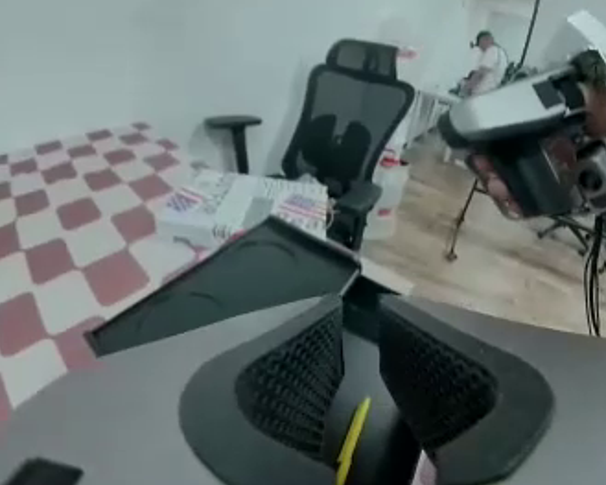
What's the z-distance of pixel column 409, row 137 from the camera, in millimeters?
2865

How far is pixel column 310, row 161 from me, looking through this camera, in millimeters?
1224

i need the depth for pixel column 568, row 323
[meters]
1.152

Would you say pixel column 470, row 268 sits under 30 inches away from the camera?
No

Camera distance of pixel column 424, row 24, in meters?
1.799

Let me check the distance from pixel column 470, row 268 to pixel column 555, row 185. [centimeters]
158.4

